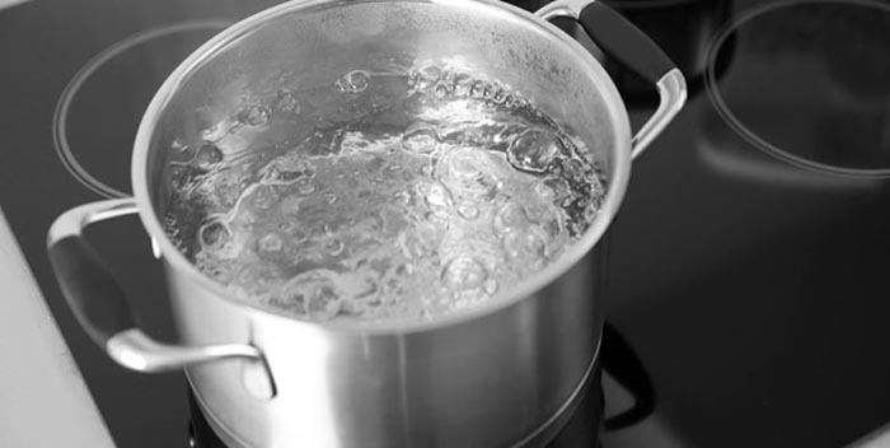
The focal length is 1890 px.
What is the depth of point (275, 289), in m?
0.80
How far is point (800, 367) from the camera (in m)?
0.85
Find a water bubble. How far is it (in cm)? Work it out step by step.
Pixel: (468, 175)
Edge pixels: (440, 159), (499, 189)
Size in the image = √((499 - 440)² + (189 - 159)²) = 66 px
Real size ≈ 3.0 cm
Distance = focal length · real size / size in the image = 1890 · 3.0 / 66 = 85.9 cm
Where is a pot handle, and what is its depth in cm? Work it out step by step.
Pixel: (116, 308)
Edge pixels: (50, 234), (268, 397)
Size in the image = √((268 - 50)² + (397 - 234)²) = 272 px
Real size ≈ 10.9 cm
Distance = focal length · real size / size in the image = 1890 · 10.9 / 272 = 75.7 cm
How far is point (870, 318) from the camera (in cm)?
86.8
